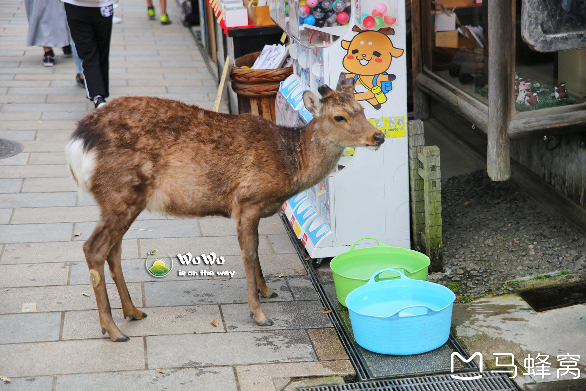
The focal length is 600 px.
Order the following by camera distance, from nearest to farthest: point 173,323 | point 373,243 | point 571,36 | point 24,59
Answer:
point 571,36 < point 173,323 < point 373,243 < point 24,59

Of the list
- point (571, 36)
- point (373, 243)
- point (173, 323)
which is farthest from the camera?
point (373, 243)

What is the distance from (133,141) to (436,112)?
4.55 metres

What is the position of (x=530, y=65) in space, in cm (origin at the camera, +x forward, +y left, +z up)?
(463, -183, 101)

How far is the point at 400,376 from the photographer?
12.0 ft

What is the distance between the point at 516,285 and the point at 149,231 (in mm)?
3273

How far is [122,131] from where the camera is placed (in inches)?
153

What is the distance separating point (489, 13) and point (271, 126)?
5.60 feet

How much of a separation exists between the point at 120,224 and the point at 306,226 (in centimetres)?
178

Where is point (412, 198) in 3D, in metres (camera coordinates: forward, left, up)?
(4.94, -0.99, -0.02)

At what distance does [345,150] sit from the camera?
4.75 m

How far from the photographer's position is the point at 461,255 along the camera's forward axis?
5113 millimetres

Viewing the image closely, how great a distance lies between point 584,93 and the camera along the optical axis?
456 centimetres

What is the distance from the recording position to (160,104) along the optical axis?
4.10 metres

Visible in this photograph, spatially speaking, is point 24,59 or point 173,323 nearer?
point 173,323

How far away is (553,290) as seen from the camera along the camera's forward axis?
177 inches

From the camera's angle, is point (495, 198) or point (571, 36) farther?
point (495, 198)

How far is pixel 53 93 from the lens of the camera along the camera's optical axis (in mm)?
9383

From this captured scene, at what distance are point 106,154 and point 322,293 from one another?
195 centimetres

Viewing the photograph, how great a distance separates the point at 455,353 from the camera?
376 cm

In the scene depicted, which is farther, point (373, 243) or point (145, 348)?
point (373, 243)

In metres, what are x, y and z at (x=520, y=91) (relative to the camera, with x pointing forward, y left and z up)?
(4.52, -1.72, 0.78)

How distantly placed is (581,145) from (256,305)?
2945 millimetres
